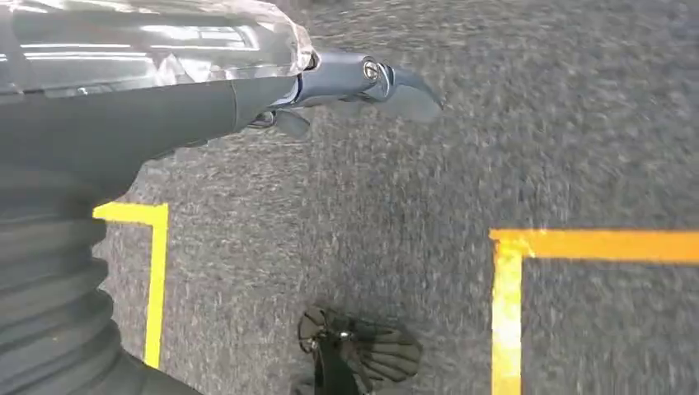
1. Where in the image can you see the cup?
I don't see the cup anywhere in the frame.
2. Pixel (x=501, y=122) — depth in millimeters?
254 millimetres
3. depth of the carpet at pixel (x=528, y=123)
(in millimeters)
249 millimetres
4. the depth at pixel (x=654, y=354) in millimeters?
218 millimetres
